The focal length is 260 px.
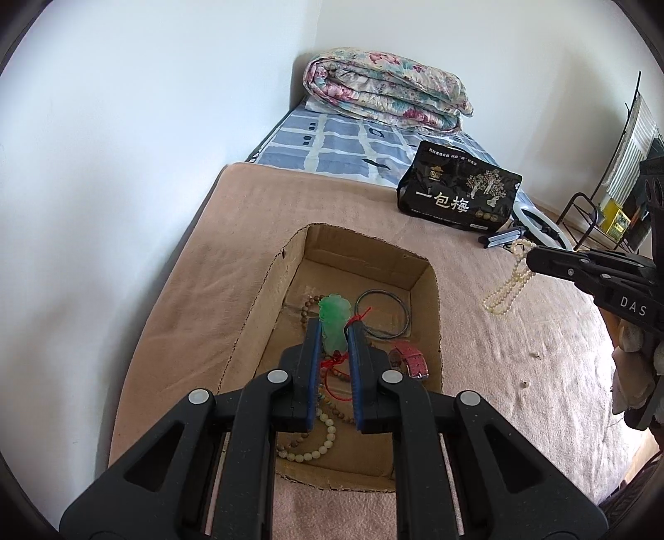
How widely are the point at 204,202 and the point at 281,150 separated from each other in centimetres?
29.9

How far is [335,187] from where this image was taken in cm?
48.0

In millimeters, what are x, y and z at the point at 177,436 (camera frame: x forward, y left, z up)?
(50, 44, -50)

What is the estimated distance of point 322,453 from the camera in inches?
7.09

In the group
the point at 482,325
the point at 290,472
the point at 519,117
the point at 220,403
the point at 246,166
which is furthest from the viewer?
the point at 519,117

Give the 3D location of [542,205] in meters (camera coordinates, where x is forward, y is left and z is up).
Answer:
(1.635, -1.823, 0.491)

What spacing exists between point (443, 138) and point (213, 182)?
1036 mm

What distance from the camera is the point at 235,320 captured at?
0.878ft

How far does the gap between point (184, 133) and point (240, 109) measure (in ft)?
0.75

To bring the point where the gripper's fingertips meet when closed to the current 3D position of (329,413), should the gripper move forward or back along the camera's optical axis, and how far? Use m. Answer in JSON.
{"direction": "forward", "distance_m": 0.078}

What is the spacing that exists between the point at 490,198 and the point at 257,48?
1.953 ft

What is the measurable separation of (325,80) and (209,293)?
94.4 centimetres

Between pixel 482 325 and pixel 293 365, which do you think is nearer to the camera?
pixel 293 365

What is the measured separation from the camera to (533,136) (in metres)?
1.25

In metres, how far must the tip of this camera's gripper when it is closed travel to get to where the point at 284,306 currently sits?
0.17

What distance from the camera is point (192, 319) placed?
0.26 m

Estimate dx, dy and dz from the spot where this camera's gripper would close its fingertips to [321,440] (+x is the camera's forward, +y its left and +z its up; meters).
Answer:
(0.059, 0.010, -0.125)

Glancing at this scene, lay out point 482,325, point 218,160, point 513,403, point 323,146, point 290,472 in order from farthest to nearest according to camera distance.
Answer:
point 323,146 > point 218,160 > point 482,325 > point 513,403 > point 290,472

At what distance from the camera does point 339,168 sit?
0.57 m

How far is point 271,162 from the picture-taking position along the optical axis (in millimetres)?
557

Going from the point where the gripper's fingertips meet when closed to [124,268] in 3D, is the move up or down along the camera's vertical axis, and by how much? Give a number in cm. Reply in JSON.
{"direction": "up", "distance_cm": 2.8}

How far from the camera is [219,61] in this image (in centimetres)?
29.2

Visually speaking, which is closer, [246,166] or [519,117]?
[246,166]

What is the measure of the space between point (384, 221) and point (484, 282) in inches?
8.22

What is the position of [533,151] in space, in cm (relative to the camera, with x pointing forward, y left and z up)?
(133.5, -150.2, 82.4)

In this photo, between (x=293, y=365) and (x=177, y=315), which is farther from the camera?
(x=177, y=315)

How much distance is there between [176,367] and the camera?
21.3cm
